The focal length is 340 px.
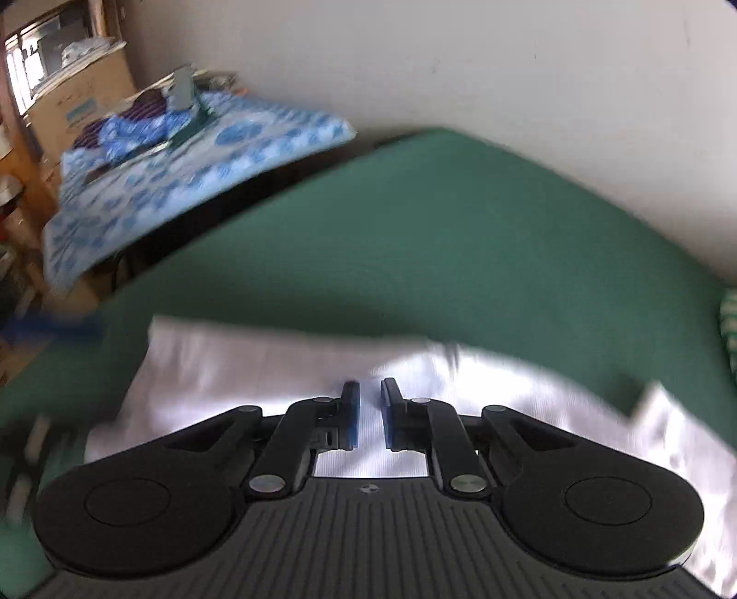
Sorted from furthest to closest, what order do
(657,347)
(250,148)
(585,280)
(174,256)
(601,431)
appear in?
1. (250,148)
2. (174,256)
3. (585,280)
4. (657,347)
5. (601,431)

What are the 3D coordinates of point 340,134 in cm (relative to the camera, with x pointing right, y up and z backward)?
(-4.9, 25.8, -47.2)

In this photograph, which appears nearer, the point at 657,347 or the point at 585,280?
the point at 657,347

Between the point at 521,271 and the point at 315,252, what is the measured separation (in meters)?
0.15

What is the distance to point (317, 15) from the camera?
0.39 meters

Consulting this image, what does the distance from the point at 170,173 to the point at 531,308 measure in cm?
49.3

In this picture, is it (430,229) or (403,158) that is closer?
(430,229)

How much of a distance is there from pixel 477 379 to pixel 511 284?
8.8cm

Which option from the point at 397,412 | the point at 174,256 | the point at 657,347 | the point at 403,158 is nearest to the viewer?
the point at 397,412

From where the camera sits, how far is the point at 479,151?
1.181 ft

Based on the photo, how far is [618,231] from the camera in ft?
0.84

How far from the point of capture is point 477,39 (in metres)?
0.29

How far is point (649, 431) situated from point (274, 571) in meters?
0.20

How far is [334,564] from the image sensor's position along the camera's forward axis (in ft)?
0.12

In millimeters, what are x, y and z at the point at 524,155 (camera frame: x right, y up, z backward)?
(181, 177, -352)

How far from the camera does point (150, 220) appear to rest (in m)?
0.34

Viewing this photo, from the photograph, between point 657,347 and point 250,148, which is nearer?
point 657,347

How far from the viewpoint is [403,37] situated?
0.34m

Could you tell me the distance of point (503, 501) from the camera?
4.8 centimetres

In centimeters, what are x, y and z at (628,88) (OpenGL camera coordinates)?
(25.4, 21.4, -21.4)

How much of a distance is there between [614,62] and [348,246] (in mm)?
326

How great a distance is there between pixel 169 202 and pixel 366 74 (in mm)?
327

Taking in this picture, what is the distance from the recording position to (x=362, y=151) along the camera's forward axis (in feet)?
1.72
